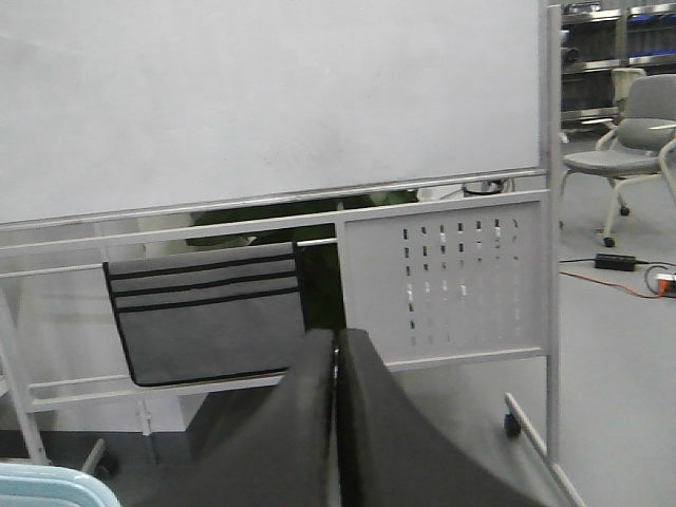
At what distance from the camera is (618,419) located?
60.41 inches

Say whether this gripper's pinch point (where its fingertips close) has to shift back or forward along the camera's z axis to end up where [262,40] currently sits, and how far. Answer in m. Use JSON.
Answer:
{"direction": "forward", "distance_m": 0.856}

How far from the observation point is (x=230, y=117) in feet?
3.337

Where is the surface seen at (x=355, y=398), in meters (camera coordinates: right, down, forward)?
(0.003, 0.027, 0.087)

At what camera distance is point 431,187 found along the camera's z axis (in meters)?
1.080

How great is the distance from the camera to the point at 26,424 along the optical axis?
3.927 feet

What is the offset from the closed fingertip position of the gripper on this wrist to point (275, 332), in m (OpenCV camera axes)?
(-0.130, 0.175, 1.012)

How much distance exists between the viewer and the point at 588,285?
2451 mm

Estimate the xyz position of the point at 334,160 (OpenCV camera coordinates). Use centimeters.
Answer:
(-0.2, -15.7, 105.2)

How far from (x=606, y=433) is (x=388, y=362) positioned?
76.2 centimetres

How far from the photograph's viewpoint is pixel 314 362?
0.321ft

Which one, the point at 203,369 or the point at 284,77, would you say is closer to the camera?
the point at 284,77

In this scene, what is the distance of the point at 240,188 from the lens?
1059mm

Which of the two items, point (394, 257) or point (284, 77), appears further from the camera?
point (394, 257)

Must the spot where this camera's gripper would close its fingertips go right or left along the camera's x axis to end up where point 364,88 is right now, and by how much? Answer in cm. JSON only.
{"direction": "right", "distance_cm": 5.7}

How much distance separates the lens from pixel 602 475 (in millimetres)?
1340

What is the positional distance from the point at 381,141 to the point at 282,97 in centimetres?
21.2

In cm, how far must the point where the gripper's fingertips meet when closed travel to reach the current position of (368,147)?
95.3

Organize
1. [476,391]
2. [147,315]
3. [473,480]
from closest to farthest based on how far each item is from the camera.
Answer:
[473,480]
[147,315]
[476,391]

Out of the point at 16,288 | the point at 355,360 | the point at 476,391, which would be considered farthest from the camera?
the point at 476,391

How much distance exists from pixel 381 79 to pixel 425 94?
0.090 meters

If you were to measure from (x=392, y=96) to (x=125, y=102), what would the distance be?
51.2 centimetres

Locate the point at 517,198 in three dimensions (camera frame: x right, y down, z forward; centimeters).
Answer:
(37.4, -8.2, 107.8)

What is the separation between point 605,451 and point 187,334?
114.8 centimetres

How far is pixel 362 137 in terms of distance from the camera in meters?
1.042

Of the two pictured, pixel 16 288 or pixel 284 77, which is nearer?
pixel 284 77

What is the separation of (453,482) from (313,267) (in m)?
1.169
